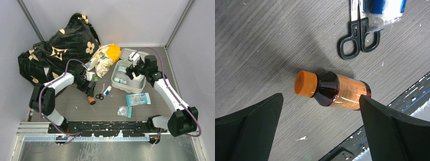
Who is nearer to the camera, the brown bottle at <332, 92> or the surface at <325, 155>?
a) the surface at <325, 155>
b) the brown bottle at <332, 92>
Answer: b) the brown bottle at <332, 92>
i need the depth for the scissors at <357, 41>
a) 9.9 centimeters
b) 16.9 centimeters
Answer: b) 16.9 centimeters
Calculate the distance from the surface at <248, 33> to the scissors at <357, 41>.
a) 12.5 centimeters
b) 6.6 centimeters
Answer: a) 12.5 centimeters
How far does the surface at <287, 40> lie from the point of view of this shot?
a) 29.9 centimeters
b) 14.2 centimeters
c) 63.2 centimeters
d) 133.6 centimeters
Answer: b) 14.2 centimeters
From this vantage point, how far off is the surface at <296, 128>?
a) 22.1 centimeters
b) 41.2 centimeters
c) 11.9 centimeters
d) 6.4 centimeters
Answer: a) 22.1 centimeters
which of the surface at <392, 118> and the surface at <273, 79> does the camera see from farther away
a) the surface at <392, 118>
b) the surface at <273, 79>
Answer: b) the surface at <273, 79>
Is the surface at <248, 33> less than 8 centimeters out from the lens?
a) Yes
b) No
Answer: b) No
